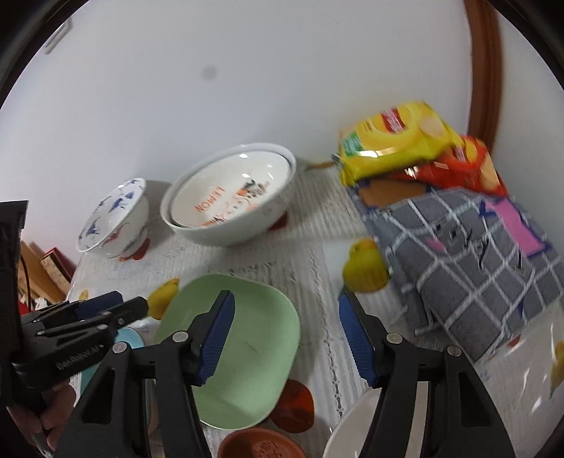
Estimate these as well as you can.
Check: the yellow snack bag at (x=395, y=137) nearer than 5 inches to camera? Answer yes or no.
No
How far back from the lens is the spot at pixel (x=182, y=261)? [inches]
I'd estimate 11.1 inches.
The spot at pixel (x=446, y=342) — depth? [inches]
It's roughly 5.8 inches from the lens.
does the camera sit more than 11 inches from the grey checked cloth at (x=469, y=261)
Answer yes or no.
No
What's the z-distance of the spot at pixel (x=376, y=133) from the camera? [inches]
Around 10.2 inches.
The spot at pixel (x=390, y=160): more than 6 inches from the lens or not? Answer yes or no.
Yes
